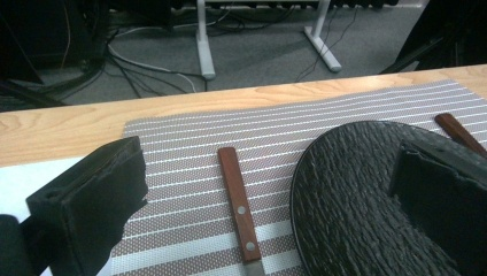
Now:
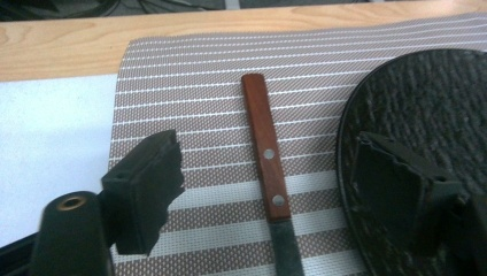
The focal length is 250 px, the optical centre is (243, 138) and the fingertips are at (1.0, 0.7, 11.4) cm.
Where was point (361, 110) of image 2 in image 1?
[307, 171]
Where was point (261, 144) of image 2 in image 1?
[235, 202]
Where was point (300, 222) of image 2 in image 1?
[269, 263]
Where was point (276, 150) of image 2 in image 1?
[247, 206]
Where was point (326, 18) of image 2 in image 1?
[283, 95]
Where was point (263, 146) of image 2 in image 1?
[237, 204]
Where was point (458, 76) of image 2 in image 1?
[376, 140]
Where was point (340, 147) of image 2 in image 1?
[292, 201]
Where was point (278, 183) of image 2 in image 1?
[250, 232]
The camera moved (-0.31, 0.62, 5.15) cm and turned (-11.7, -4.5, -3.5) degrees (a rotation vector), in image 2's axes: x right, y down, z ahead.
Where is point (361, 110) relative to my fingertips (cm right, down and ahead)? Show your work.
In image 1: (307, 171)
Lens distortion: small
With the camera's turn undone = (307, 171) rotated by (11.7, 4.5, 3.5) degrees = (327, 124)
Disparity in x = 327 − 361 = -34 px
Pixels from centre = 327 − 243 = 84 px
Depth = (focal length × move right − pixels from centre × move ahead) ÷ disparity = (250 × (-0.31) − 84 × 5.15) ÷ (-34) = (-77.5 − 432.6) ÷ (-34) = -510.1 ÷ (-34) = 15.0 cm
Right of the camera = (x − centre x) × depth ÷ focal length = (361 − 243) × 15.0 ÷ 250 = 7.1 cm
Down from the camera = (y − centre y) × depth ÷ focal length = (110 − 138) × 15.0 ÷ 250 = -1.7 cm
From the fingertips = (right, down, depth) − fingertips = (7.1, -1.7, 15.0) − (1.0, 0.7, 11.4) = (6.1, -2.4, 3.6) cm
Between the fingers? no
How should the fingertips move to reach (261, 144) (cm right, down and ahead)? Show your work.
In image 1: (235, 202)
Lens distortion: small
With the camera's turn undone = (235, 202) rotated by (11.7, 4.5, 3.5) degrees = (252, 150)
Disparity in x = 252 − 261 = -9 px, too small to triangulate
Estimated depth ≈ 14.9 cm
Right of the camera = (x − centre x) × depth ÷ focal length = (261 − 243) × 14.9 ÷ 250 = 1.1 cm
Down from the camera = (y − centre y) × depth ÷ focal length = (144 − 138) × 14.9 ÷ 250 = 0.4 cm
From the fingertips = (right, down, depth) − fingertips = (1.1, 0.4, 14.9) − (1.0, 0.7, 11.4) = (0.1, -0.3, 3.5) cm
Between the fingers? no
